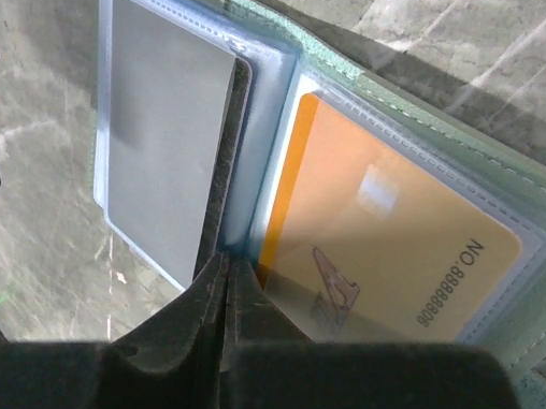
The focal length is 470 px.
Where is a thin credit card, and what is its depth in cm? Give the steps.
Pixel: (386, 260)
Opposite edges: (277, 190), (466, 321)
Apparent size = sqrt((466 - 277)^2 + (321 - 190)^2) = 230 px
Physical size: about 5.2 cm
Depth = focal length * physical size / apparent size = 470 * 5.2 / 230 = 10.6 cm
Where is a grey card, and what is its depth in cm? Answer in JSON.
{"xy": [171, 70], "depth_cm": 12.8}
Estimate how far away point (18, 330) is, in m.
0.407
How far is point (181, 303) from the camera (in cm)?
10.0
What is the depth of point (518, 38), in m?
0.080
